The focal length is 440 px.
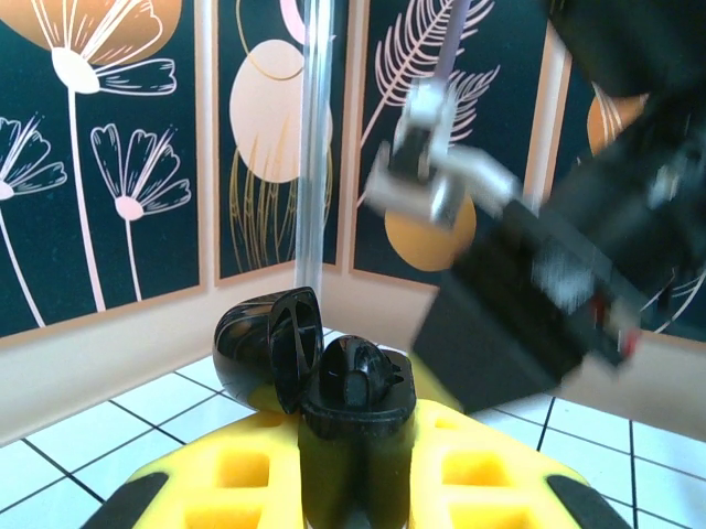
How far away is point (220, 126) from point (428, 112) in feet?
1.919

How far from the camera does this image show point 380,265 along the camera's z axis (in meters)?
0.867

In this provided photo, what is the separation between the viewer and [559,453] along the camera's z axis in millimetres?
525

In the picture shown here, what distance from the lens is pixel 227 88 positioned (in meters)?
0.693

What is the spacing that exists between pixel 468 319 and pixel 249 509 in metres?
0.126

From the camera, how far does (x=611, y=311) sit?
0.142 metres

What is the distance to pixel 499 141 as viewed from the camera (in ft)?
2.326

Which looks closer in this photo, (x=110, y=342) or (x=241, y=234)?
(x=110, y=342)

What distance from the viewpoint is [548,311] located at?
16.3 cm

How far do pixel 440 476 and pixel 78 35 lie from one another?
0.620m

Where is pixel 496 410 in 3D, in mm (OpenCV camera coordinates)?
(55, 54, 164)

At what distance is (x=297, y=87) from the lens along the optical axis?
834mm

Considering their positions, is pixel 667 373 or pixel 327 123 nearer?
pixel 667 373

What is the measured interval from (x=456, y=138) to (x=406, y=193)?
60.0 centimetres

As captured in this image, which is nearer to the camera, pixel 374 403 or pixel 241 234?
pixel 374 403

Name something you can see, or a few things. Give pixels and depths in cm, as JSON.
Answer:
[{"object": "metal post", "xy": [314, 143], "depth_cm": 87.0}, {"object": "black charging case", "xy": [355, 441], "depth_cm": 6.9}]

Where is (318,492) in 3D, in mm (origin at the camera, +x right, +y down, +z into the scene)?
(-5, 37, 72)

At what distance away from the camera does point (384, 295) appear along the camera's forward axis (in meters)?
0.871
